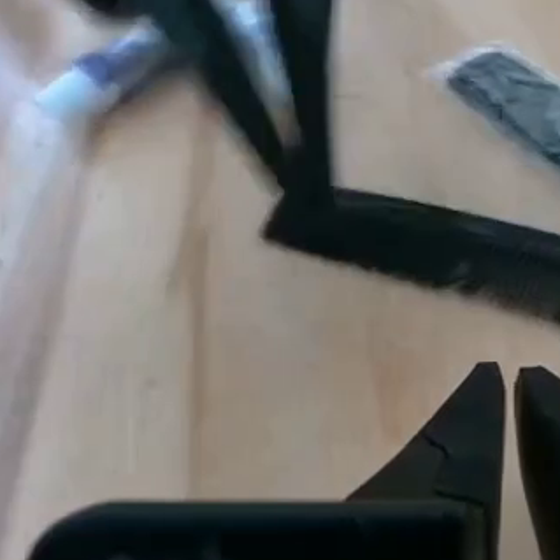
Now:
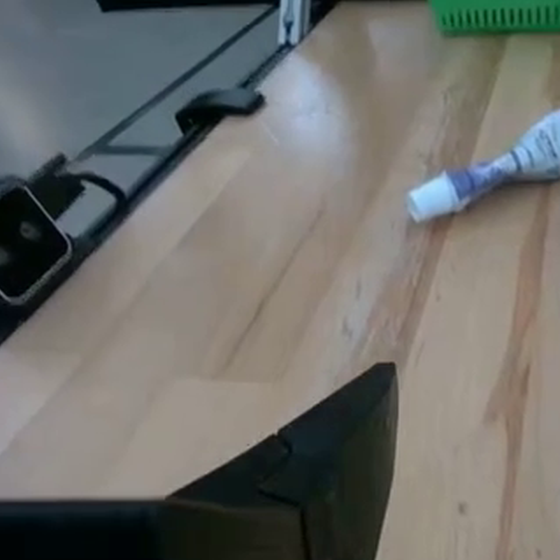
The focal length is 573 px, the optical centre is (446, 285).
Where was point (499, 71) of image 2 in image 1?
out of view
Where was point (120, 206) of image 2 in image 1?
out of view
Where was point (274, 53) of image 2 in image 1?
out of view
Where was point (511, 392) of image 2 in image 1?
[192, 258]
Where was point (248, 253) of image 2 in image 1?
out of view
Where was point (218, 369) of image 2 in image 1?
out of view
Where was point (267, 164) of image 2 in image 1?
out of view
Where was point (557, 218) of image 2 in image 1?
hidden
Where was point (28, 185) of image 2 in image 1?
out of view
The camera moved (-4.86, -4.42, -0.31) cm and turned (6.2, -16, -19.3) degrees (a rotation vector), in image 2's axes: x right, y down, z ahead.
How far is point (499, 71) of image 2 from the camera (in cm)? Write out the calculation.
Same point in image 1: out of view, so can't triangulate
Depth by eye: about 41.1 cm
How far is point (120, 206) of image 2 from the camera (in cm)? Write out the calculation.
Same point in image 1: out of view, so can't triangulate
Depth by eye: about 32.2 cm
